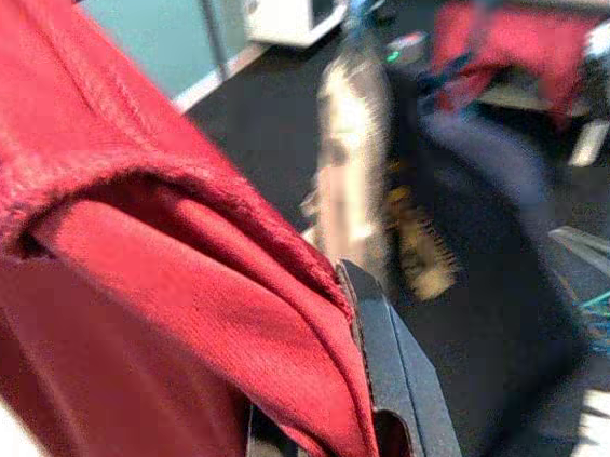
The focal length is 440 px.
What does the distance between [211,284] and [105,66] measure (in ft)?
0.152

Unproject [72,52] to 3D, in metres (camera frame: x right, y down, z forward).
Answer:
(-0.042, -0.032, 0.074)

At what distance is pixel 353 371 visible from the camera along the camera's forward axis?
0.223 feet

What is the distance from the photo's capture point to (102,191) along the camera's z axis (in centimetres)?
5.8

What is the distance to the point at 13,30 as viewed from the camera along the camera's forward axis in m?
0.075

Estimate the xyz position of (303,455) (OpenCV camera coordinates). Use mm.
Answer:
(0, 33, 63)

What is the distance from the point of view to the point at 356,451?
0.214ft

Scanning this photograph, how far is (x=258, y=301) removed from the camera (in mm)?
62

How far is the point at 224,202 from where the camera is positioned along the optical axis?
6.3cm

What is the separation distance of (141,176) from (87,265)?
1.4 cm

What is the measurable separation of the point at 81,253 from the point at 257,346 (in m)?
0.027

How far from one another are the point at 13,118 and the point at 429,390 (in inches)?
3.01

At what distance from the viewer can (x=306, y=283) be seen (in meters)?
0.075

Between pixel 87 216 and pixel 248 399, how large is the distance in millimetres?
37

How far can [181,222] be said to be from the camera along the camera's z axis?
6.2 cm

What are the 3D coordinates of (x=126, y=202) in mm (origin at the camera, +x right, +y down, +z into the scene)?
(-25, -4, 60)

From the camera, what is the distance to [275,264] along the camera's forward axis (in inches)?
2.69

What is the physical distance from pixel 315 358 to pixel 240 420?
0.027 metres
